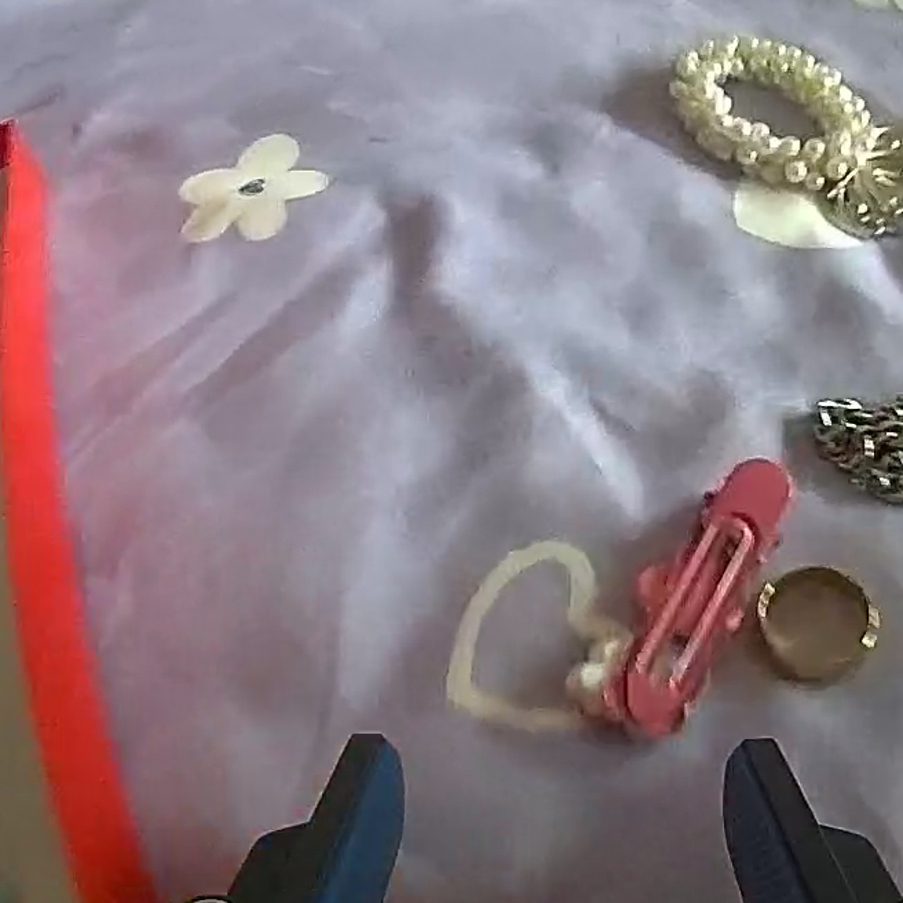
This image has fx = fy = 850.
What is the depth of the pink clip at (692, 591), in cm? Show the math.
Physical size ~ 2.0 cm
Endpoints: (646, 569), (742, 616)
Apparent size = sqrt((742 - 646)**2 + (616 - 569)**2) = 107 px
Depth = focal length * physical size / apparent size = 850 * 2.0 / 107 = 15.9 cm
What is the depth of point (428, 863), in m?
0.14
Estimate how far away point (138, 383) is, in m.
0.18
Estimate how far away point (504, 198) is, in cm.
20.7
